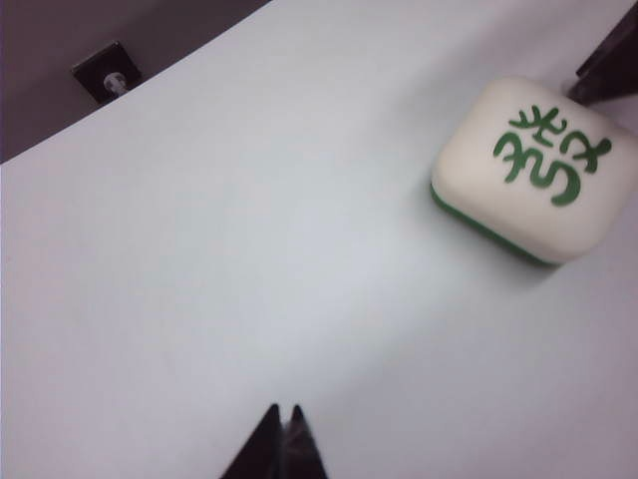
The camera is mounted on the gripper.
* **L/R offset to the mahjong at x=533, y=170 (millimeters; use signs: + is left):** -119
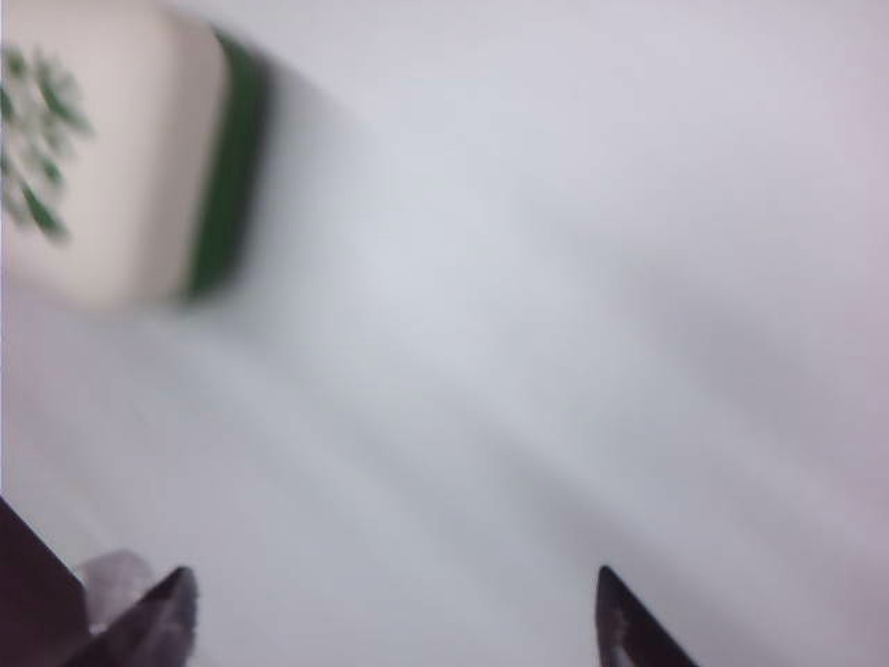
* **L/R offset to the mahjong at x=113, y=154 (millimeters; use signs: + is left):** 94
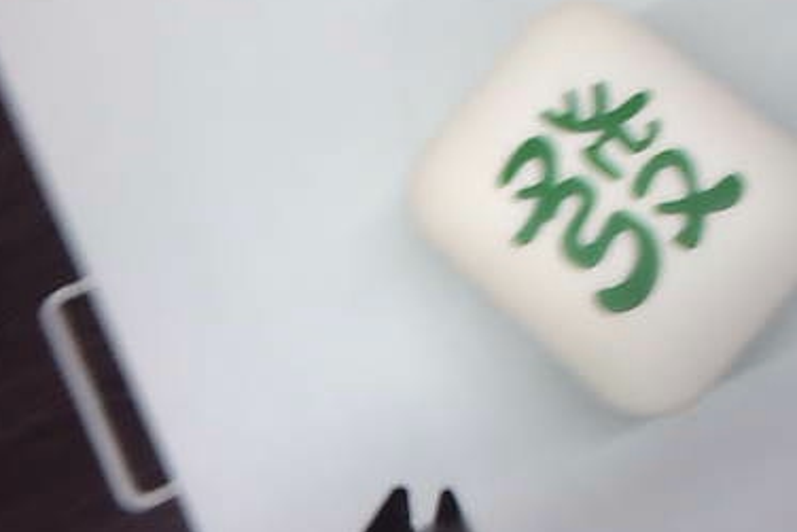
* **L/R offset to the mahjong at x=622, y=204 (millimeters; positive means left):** -36
